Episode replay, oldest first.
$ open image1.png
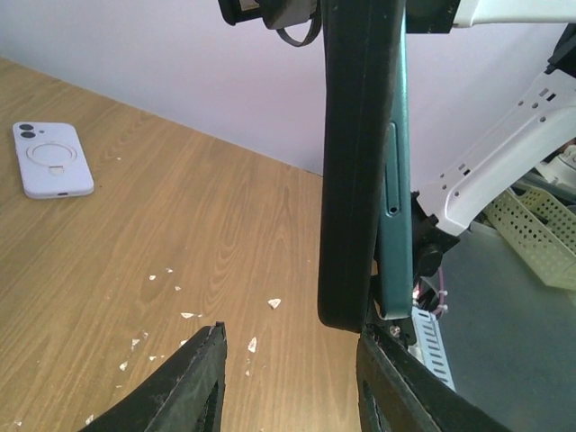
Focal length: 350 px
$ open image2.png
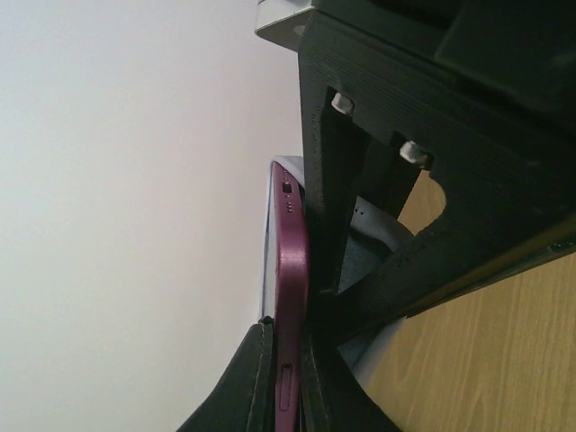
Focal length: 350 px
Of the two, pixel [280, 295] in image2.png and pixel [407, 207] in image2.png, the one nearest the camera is pixel [280, 295] in image2.png.
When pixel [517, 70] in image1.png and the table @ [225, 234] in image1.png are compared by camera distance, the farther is pixel [517, 70] in image1.png.
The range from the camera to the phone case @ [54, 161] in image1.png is 46.4 centimeters.
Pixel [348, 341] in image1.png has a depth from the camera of 44.6 centimeters.
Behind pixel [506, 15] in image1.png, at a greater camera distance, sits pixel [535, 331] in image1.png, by 34.3 centimeters.
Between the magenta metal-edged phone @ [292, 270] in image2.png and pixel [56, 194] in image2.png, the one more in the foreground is the magenta metal-edged phone @ [292, 270] in image2.png.
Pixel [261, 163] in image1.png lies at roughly 66.8 centimeters from the camera.
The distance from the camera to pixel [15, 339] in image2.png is 36.2 centimeters.
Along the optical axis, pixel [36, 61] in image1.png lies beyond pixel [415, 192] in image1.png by 20.6 centimeters.
